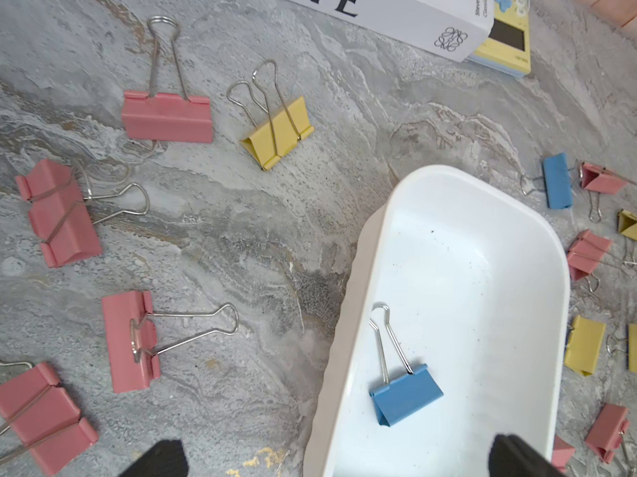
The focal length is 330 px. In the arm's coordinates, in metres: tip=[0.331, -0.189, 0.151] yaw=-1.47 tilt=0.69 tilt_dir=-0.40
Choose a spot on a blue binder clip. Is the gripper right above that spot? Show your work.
Blue binder clip: pixel (405, 395)
Going straight down, the gripper lands at: (263, 368)
Error right in the image ≈ 0.102 m
Error up in the image ≈ -0.023 m
Image right, in the arm's axes = (cos(yaw), sin(yaw)) = (cos(-1.47), sin(-1.47)) = (0.101, -0.995)
Image up, in the arm's axes = (-sin(yaw), cos(yaw)) = (0.995, 0.101)
Move = error right · image right + error up · image up = 0.102 · (0.101, -0.995) + (-0.023) · (0.995, 0.101) = (-0.013, -0.104) m
New position = tip + move = (0.331, -0.189) + (-0.013, -0.104) = (0.318, -0.293) m
Length of the move = √((-0.013)² + (-0.104)²) = 0.105 m
Lined up (within 0.02 m)? 0.105 ≥ 0.02, so no
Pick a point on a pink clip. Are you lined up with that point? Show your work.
Pink clip: pixel (604, 437)
Going straight down, the gripper lands at: (263, 368)
Error right in the image ≈ 0.329 m
Error up in the image ≈ -0.083 m
Image right, in the arm's axes = (cos(yaw), sin(yaw)) = (cos(-1.47), sin(-1.47)) = (0.101, -0.995)
Image up, in the arm's axes = (-sin(yaw), cos(yaw)) = (0.995, 0.101)
Move = error right · image right + error up · image up = 0.329 · (0.101, -0.995) + (-0.083) · (0.995, 0.101) = (-0.049, -0.336) m
New position = tip + move = (0.331, -0.189) + (-0.049, -0.336) = (0.282, -0.525) m
Length of the move = √((-0.049)² + (-0.336)²) = 0.340 m
Lined up (within 0.02 m)? 0.340 ≥ 0.02, so no
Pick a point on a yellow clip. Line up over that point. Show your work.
Yellow clip: pixel (582, 351)
Going straight down, the gripper lands at: (263, 368)
Error right in the image ≈ 0.305 m
Error up in the image ≈ -0.004 m
Image right, in the arm's axes = (cos(yaw), sin(yaw)) = (cos(-1.47), sin(-1.47)) = (0.101, -0.995)
Image up, in the arm's axes = (-sin(yaw), cos(yaw)) = (0.995, 0.101)
Move = error right · image right + error up · image up = 0.305 · (0.101, -0.995) + (-0.004) · (0.995, 0.101) = (0.027, -0.304) m
New position = tip + move = (0.331, -0.189) + (0.027, -0.304) = (0.358, -0.493) m
Length of the move = √(0.027² + (-0.304)²) = 0.305 m
Lined up before the move (within 0.02 m)? 0.305 ≥ 0.02, so no
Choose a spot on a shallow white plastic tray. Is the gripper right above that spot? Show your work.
Shallow white plastic tray: pixel (459, 256)
Going straight down, the gripper lands at: (263, 368)
Error right in the image ≈ 0.167 m
Error up in the image ≈ 0.079 m
Image right, in the arm's axes = (cos(yaw), sin(yaw)) = (cos(-1.47), sin(-1.47)) = (0.101, -0.995)
Image up, in the arm's axes = (-sin(yaw), cos(yaw)) = (0.995, 0.101)
Move = error right · image right + error up · image up = 0.167 · (0.101, -0.995) + 0.079 · (0.995, 0.101) = (0.095, -0.158) m
New position = tip + move = (0.331, -0.189) + (0.095, -0.158) = (0.426, -0.347) m
Length of the move = √(0.095² + (-0.158)²) = 0.184 m
Lined up (within 0.02 m)? 0.184 ≥ 0.02, so no
